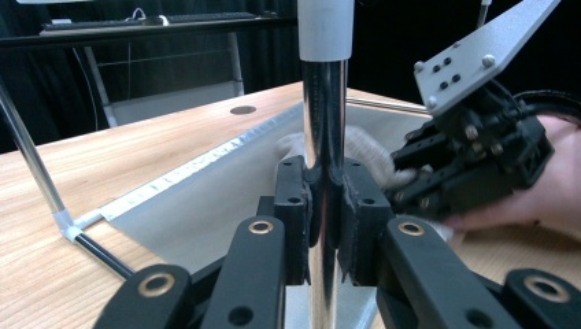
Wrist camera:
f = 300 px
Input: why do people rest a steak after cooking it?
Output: so the juices stay in the meat
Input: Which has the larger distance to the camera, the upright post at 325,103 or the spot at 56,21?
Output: The spot at 56,21.
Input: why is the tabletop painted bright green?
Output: it isn't green, the tabletop is a light wood color.
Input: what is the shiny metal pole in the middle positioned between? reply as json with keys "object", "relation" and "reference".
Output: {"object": "shiny metal pole", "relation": "between", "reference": "black gripper jaws"}
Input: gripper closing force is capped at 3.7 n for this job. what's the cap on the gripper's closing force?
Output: 3.7 n
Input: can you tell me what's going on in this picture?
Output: a black gripper is closed around a shiny metal pole with a white upper part, over a wooden table with a grey sheet on it, while another black gripper device and part of a person's arm or hand are off to the right.
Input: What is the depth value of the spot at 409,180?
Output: 23.4 cm.
